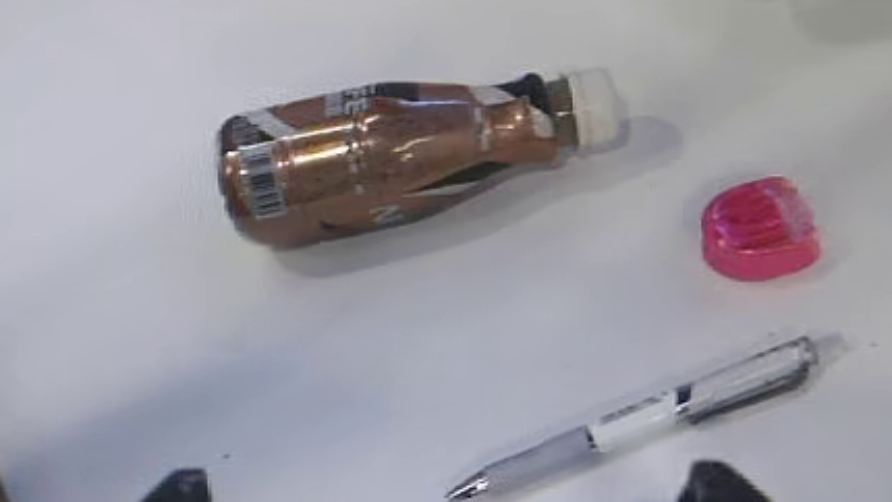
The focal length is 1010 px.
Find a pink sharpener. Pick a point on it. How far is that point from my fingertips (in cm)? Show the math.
Where the fingertips would meet: pixel (437, 493), depth ≈ 12.1 cm
Pink sharpener: pixel (760, 235), depth ≈ 38.1 cm
Forward = object depth - fingertip depth = 38.1 - 12.1 = 26.0 cm
Right of the fingertips ≈ 11.8 cm
Down from the fingertips ≈ -4.2 cm
Total distance = sqrt(forward^2 + right^2 + down^2) = sqrt(26.0^2 + 11.8^2 + (-4.2)^2) = 28.9 cm
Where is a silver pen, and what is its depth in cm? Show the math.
Pixel: (772, 372)
Edges: (446, 498), (818, 355)
Size in the image = sqrt((818 - 446)^2 + (498 - 355)^2) = 399 px
True size ≈ 13.9 cm
Depth = focal length * true size / size in the image = 1010 * 13.9 / 399 = 35.2 cm
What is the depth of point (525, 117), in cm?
41.3
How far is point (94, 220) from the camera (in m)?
0.50
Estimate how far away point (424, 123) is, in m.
0.41
